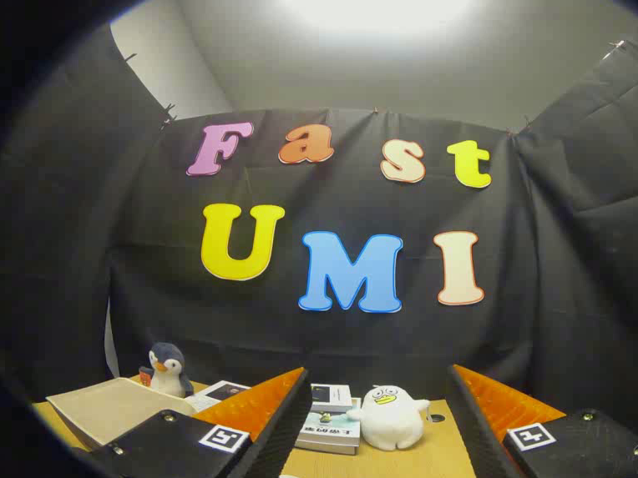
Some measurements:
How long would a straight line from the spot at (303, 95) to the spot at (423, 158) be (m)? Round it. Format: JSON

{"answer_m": 2.01}

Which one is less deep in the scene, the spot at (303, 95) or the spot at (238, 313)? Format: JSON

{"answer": "spot at (238, 313)"}

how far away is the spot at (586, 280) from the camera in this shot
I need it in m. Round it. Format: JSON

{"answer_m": 0.49}

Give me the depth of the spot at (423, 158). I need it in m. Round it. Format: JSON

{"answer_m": 1.02}

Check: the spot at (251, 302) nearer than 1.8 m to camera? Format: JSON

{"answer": true}

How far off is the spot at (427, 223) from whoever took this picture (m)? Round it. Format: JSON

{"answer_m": 0.94}

